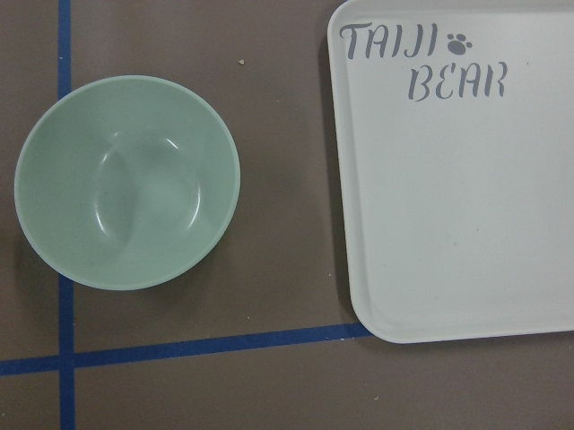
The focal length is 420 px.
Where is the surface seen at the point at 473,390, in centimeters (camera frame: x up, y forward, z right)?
(-12.1, 28.9, 13.0)

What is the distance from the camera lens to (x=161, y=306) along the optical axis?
0.957 feet

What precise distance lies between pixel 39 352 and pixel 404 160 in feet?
0.962

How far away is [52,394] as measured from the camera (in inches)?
10.98

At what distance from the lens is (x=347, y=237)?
29.5 centimetres

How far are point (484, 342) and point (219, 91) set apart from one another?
269mm

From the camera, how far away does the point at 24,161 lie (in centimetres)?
25.1

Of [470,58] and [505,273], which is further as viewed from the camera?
[470,58]

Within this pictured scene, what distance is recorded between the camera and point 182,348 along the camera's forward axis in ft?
0.943

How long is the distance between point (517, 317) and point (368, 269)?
112mm

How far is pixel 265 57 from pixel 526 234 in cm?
24.0

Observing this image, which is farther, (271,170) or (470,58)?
(470,58)

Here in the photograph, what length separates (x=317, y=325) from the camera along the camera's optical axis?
0.293 m

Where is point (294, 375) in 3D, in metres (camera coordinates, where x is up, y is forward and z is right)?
(-0.110, 0.287, 0.005)

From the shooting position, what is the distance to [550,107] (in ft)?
1.075

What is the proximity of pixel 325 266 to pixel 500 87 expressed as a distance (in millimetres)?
200

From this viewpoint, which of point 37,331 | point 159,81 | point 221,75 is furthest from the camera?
point 221,75

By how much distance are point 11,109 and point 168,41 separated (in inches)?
5.08

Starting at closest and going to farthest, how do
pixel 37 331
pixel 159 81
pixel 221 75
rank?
1. pixel 159 81
2. pixel 37 331
3. pixel 221 75

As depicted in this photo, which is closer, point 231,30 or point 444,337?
point 444,337

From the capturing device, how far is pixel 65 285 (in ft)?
0.958

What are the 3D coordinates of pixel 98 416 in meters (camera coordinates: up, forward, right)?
(-0.134, 0.278, -0.126)

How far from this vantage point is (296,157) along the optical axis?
1.030 ft
